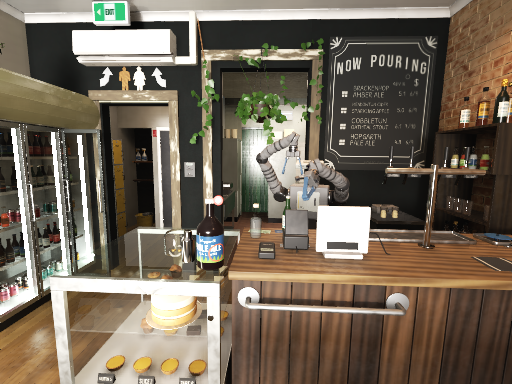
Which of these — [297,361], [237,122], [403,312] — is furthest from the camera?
[237,122]

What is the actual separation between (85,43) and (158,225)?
332.2cm

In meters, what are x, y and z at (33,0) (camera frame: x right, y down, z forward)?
(-2.372, -2.042, 2.751)

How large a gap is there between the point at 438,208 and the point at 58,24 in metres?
4.68

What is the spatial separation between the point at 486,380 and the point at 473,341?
0.20 metres

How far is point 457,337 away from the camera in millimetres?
1101

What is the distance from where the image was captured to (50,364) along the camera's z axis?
74.73 inches

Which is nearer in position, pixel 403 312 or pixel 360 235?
pixel 403 312

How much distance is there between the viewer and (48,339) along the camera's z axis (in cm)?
215.3

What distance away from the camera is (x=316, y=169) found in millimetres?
1457

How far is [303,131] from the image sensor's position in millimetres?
6390

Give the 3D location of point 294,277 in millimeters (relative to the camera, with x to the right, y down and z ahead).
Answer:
(159, 354, 1069)

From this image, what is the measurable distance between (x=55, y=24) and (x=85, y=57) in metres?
0.65

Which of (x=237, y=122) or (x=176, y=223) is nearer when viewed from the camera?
(x=176, y=223)

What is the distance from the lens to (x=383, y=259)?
4.018ft

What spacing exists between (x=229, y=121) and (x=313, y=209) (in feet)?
16.04

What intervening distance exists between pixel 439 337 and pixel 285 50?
9.613 feet

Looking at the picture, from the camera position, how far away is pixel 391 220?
265.6 centimetres

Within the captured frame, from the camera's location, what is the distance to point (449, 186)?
2.49 meters

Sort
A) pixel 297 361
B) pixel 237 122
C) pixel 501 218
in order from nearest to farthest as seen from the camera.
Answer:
pixel 297 361 → pixel 501 218 → pixel 237 122

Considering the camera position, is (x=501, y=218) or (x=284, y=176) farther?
(x=284, y=176)

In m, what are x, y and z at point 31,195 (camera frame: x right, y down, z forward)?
(-2.101, 0.033, 2.415)

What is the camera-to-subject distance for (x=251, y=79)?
15.767 feet
